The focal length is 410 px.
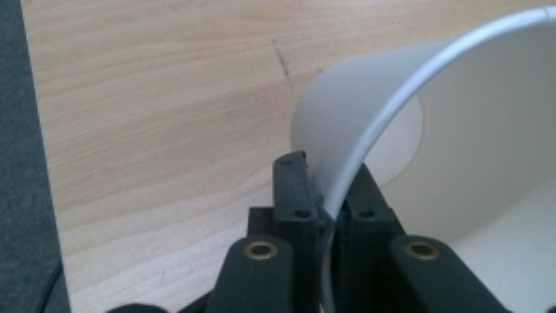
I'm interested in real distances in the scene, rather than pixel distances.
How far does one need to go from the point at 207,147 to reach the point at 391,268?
0.572 feet

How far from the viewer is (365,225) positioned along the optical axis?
0.252 feet

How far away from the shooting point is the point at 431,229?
18.2 cm

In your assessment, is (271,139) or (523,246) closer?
(523,246)

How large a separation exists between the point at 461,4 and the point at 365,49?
8.2cm

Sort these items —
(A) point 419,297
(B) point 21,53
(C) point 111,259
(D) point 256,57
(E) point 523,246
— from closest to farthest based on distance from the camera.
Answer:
1. (A) point 419,297
2. (E) point 523,246
3. (C) point 111,259
4. (D) point 256,57
5. (B) point 21,53

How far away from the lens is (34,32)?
0.871ft

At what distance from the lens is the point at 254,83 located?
0.252m

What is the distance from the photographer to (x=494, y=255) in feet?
0.534

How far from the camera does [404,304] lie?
0.065 metres

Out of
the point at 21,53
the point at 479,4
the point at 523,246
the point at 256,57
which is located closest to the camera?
the point at 523,246

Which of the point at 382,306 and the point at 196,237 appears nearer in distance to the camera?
the point at 382,306

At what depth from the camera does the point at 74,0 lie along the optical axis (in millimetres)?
279

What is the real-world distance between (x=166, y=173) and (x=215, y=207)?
34 millimetres

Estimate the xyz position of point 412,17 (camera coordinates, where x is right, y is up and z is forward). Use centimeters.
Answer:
(9.1, 9.5, 27.9)

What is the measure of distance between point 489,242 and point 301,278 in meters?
0.120

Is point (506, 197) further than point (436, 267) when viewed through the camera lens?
Yes

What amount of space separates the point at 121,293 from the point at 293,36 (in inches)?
7.28

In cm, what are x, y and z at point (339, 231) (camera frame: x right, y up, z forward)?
(1.3, -1.6, 8.4)

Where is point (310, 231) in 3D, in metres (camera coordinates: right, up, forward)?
(0.006, -0.014, 0.078)

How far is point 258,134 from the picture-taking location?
0.777 ft

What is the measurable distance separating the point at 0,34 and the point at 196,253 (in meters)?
1.082

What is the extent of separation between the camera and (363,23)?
27.6cm
